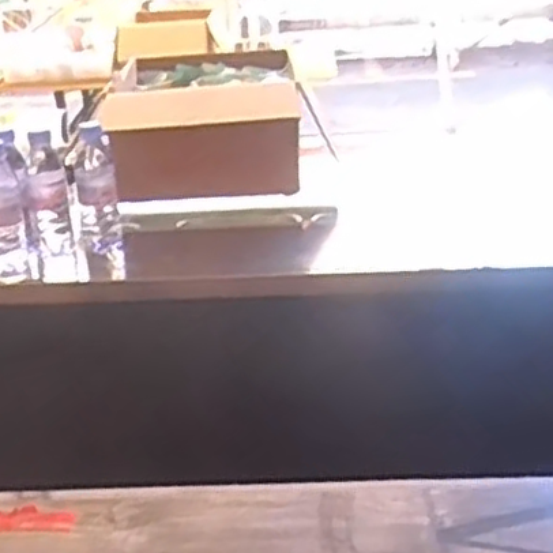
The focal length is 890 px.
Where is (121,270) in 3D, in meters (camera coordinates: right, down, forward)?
(-0.224, -0.009, 1.286)

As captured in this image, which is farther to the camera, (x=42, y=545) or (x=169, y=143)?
(x=169, y=143)

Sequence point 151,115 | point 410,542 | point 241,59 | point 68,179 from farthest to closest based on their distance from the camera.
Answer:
point 241,59
point 151,115
point 68,179
point 410,542

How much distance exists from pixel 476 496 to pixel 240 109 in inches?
29.13

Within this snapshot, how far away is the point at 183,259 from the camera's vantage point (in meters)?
1.319

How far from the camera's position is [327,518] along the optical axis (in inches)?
33.42

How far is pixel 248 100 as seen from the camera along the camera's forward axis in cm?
139.3

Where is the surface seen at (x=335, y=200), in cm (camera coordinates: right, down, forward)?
(16.9, -21.8, 256.6)

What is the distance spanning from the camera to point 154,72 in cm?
175.6

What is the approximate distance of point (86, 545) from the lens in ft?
2.746

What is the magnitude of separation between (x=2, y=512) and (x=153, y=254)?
512 mm

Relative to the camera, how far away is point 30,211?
124.1 cm

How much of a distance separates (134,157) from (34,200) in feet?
0.957

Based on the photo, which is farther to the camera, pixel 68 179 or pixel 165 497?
pixel 68 179

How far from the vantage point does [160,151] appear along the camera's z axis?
1464 millimetres

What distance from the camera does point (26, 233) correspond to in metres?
1.240

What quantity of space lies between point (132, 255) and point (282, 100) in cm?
33.2

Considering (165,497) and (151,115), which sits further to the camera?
(151,115)

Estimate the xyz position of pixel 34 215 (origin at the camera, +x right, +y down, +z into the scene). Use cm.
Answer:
(-34.2, -8.6, 124.3)

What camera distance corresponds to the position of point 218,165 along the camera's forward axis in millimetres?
1448

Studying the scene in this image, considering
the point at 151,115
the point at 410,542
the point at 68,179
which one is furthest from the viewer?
the point at 151,115
